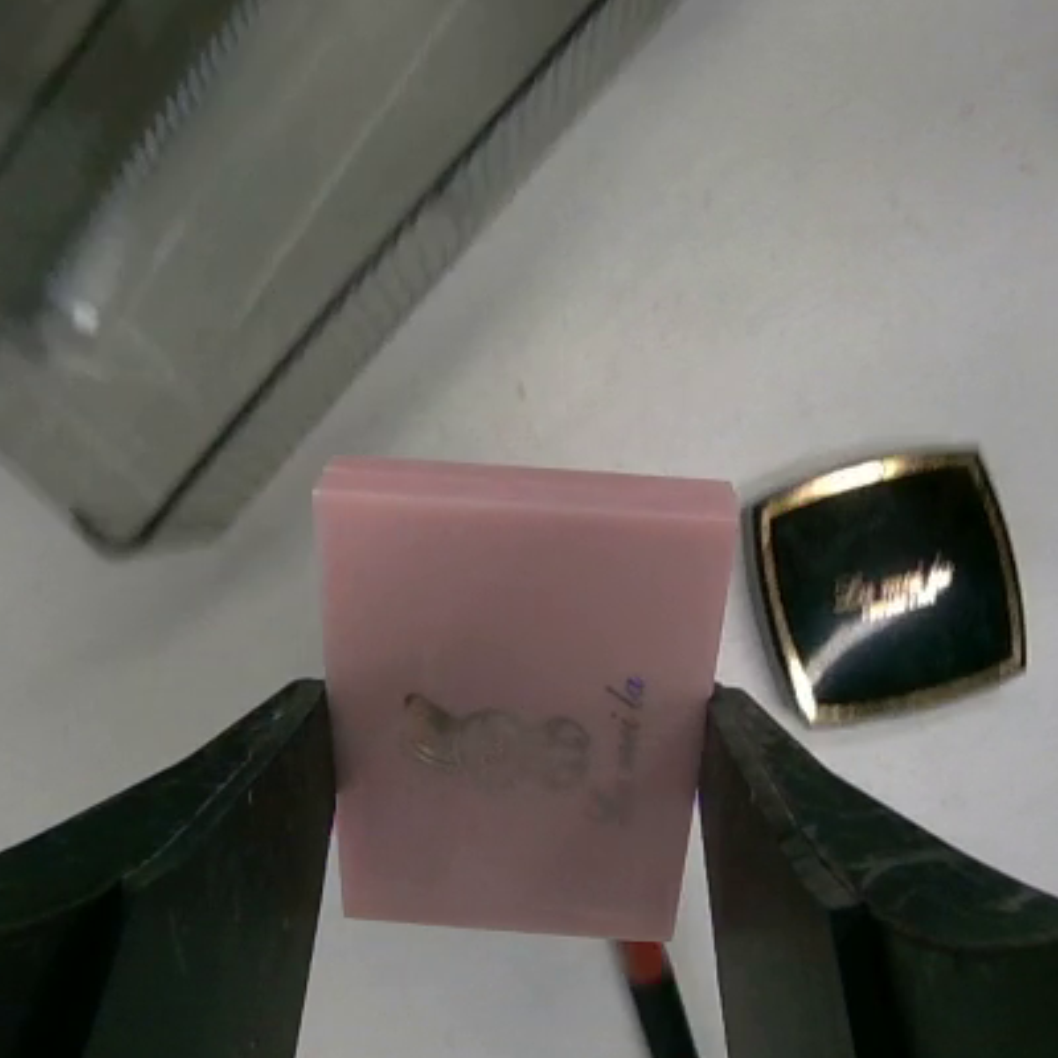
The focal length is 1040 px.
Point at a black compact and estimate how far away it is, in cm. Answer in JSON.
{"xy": [890, 607], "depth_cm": 27.0}
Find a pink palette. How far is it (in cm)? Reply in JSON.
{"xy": [519, 614], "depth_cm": 13.8}
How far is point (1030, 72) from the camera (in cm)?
27.7
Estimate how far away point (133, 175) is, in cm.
27.9
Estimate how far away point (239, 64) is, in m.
0.277
